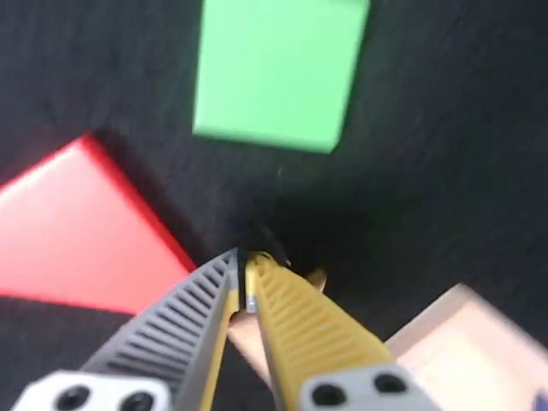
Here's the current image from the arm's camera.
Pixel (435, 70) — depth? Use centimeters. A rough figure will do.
9 centimeters or so.

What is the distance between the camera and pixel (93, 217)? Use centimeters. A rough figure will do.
10 centimeters.

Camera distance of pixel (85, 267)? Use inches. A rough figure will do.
4 inches or so.

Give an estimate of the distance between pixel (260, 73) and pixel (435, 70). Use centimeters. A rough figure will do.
Straight line: 4 centimeters.

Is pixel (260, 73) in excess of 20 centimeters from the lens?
Nope.

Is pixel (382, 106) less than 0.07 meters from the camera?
Nope.

